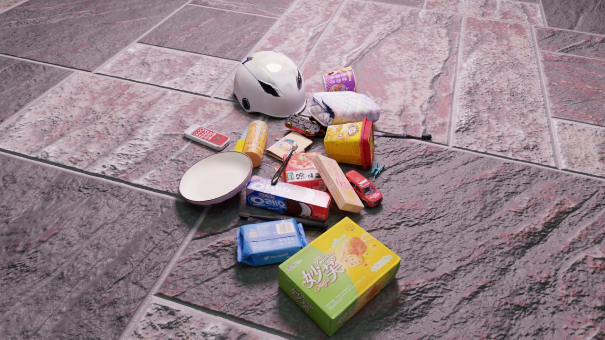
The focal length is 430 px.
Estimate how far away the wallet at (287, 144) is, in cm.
122.7
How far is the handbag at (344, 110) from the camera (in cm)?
129.6
